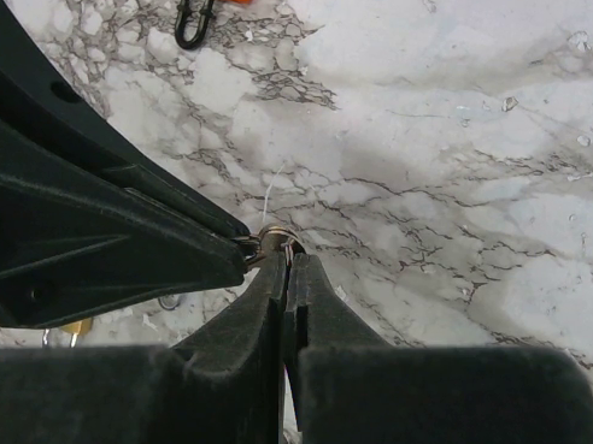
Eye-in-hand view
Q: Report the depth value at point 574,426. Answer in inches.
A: approx. 1.2 inches
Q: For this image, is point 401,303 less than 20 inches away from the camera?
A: yes
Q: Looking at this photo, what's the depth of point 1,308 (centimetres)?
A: approx. 15.4 centimetres
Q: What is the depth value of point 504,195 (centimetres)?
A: approx. 24.8 centimetres
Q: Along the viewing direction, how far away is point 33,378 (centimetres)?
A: approx. 3.4 centimetres
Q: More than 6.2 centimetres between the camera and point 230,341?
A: yes
